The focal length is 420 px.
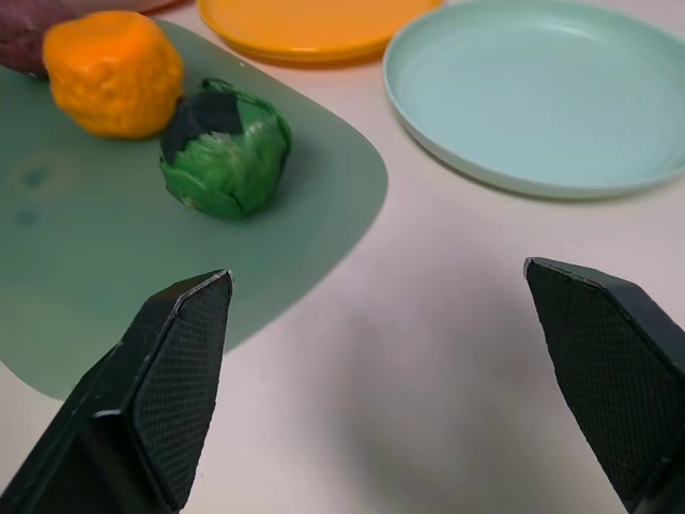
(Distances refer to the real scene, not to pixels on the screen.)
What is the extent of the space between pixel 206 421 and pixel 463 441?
0.10m

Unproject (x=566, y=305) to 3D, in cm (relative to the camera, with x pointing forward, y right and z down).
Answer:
(8.5, 4.6, 1.0)

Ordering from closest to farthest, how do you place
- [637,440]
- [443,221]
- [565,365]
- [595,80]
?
1. [637,440]
2. [565,365]
3. [443,221]
4. [595,80]

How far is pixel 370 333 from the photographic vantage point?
0.575ft

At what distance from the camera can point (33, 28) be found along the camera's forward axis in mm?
259

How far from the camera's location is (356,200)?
0.22m

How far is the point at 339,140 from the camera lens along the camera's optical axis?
0.820 feet

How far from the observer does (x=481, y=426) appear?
148 mm

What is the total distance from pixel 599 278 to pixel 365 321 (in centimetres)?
11.0

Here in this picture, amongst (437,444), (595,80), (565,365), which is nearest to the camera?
(565,365)

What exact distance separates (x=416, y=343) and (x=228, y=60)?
0.26 metres

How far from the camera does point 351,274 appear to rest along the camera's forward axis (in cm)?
19.4

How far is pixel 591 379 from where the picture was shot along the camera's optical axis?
7.6 centimetres

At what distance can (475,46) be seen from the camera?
0.30m

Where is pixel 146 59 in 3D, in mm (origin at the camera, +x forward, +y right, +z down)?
(219, -100, -103)

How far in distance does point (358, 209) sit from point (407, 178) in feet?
0.12

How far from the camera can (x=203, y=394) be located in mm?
79

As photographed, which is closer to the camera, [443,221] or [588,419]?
[588,419]

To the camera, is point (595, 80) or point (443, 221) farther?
point (595, 80)

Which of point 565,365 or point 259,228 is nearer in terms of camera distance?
point 565,365

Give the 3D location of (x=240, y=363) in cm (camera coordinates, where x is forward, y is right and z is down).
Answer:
(17.0, -3.9, 4.3)

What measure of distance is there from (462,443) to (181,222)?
0.534ft

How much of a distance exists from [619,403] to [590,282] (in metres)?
0.02
